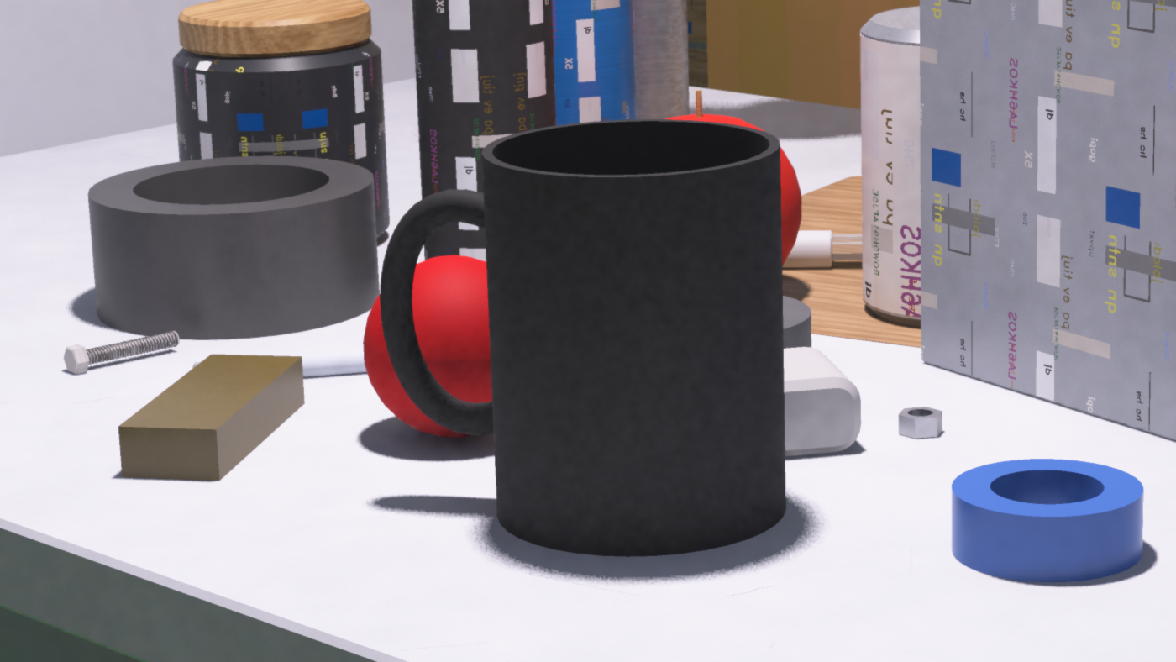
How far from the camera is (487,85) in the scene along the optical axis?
109.4 cm

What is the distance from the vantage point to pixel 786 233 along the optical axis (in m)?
1.101

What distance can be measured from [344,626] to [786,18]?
1055mm

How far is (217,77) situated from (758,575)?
1.502 ft

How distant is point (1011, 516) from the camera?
804 millimetres

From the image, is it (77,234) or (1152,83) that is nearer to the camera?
(1152,83)

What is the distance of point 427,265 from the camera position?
3.097ft

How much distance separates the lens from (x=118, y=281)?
3.623ft

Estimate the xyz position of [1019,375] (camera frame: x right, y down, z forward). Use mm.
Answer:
(145, 15, 985)

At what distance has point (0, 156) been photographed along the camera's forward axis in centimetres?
145.7

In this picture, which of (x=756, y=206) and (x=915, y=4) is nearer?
(x=756, y=206)

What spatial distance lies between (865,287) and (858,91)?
26.97 inches

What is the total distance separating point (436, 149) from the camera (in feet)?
3.636

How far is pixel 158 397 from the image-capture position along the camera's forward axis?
3.132 feet

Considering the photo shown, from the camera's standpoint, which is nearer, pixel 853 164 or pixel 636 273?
pixel 636 273

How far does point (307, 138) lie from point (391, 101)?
0.382 m

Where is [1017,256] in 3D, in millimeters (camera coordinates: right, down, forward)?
(144, -25, 976)
